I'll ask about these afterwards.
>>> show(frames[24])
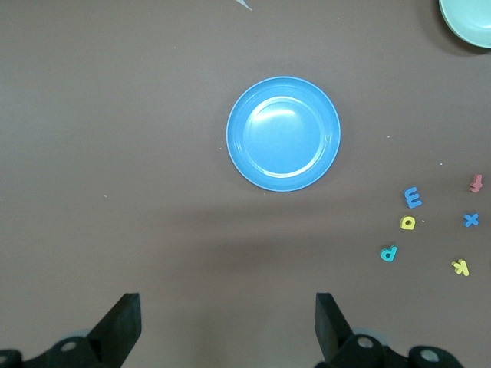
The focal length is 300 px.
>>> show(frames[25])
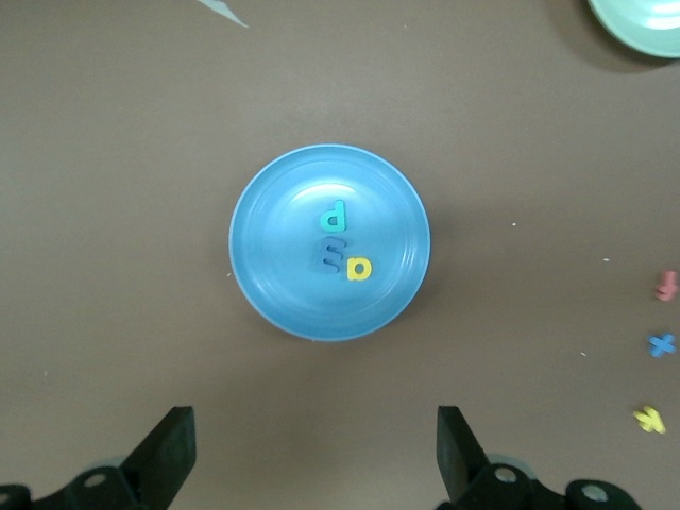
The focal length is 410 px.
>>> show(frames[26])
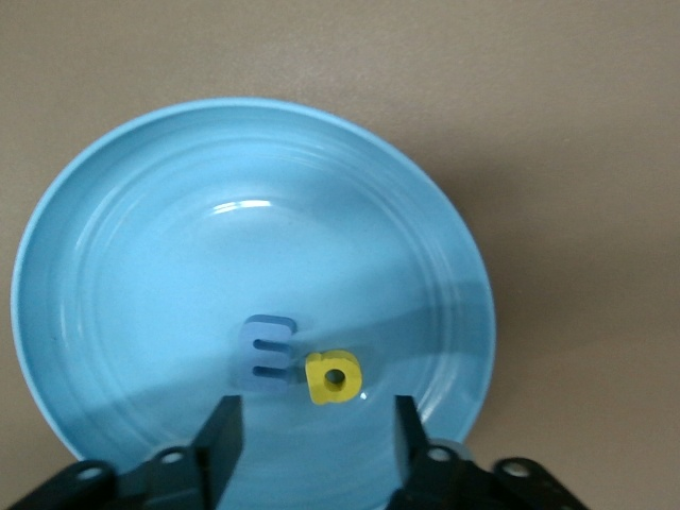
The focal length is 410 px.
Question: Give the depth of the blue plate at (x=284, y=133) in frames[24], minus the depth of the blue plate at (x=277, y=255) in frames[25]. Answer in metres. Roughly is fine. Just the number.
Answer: 0.11

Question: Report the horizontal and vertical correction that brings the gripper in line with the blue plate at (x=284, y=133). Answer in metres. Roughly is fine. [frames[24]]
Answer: right 0.07, up 0.13

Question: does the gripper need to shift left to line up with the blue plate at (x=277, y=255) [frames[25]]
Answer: yes

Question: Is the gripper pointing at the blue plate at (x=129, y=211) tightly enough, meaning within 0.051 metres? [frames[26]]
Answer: no

